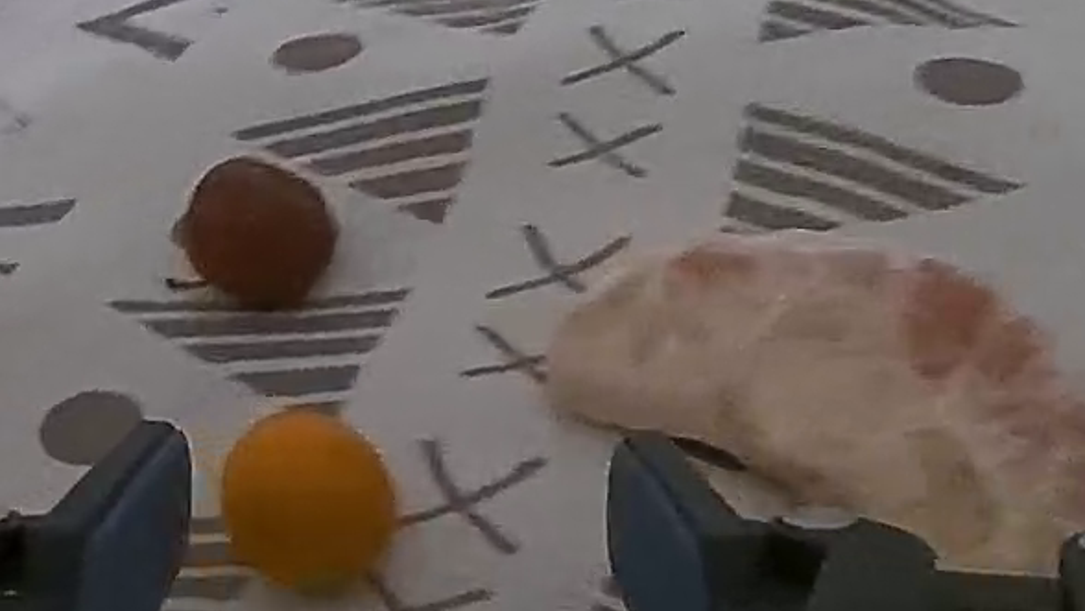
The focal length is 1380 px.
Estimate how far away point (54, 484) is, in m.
0.21
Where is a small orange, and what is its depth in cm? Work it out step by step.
Location: (309, 501)
Endpoints: (229, 453), (384, 549)
Size in pixels = √((384 - 229)² + (549 - 453)²) = 182 px
Actual size ≈ 2.4 cm
Distance = focal length × actual size / size in pixels = 1380 × 2.4 / 182 = 18.2 cm
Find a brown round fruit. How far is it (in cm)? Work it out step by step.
Location: (257, 233)
Endpoints: (191, 201), (327, 268)
Size in pixels = √((327 - 191)² + (268 - 201)²) = 152 px
Actual size ≈ 2.5 cm
Distance = focal length × actual size / size in pixels = 1380 × 2.5 / 152 = 22.7 cm
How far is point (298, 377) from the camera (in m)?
0.21
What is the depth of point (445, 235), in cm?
23.7
